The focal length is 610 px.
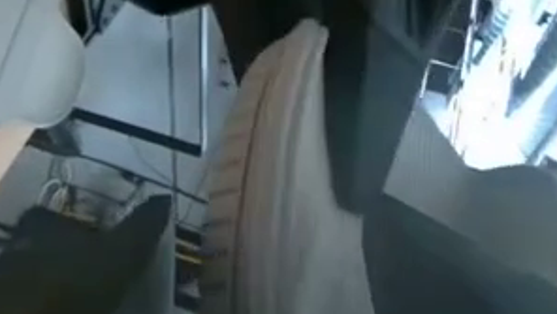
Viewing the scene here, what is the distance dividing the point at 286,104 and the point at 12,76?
245mm

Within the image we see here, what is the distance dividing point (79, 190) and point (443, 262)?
2.858 m

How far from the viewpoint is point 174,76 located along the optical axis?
3.615m

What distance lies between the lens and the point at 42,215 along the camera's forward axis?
2.346 m

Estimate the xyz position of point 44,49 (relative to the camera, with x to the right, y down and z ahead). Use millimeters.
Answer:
(-154, -70, 382)

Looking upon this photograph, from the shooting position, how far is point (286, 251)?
104 millimetres

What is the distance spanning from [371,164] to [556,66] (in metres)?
4.004

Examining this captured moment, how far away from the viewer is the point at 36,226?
2.305 metres

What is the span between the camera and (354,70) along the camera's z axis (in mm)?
109

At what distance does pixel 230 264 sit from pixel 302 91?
3.2cm

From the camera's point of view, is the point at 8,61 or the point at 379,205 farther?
the point at 8,61

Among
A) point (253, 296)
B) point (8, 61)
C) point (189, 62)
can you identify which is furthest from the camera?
point (189, 62)

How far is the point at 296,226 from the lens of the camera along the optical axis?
10.6cm

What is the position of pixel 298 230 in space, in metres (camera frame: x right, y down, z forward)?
(0.003, 0.012, 0.106)

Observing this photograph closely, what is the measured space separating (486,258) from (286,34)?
0.198ft

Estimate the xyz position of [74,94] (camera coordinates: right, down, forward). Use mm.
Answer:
(-153, -46, 442)

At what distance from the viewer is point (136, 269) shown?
0.075 meters

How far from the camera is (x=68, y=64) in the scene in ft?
1.383

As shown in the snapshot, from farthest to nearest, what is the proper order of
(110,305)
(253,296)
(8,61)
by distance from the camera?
(8,61)
(253,296)
(110,305)

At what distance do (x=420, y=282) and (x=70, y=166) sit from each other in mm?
2693

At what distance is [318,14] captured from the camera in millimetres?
132

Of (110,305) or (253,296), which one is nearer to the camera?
(110,305)
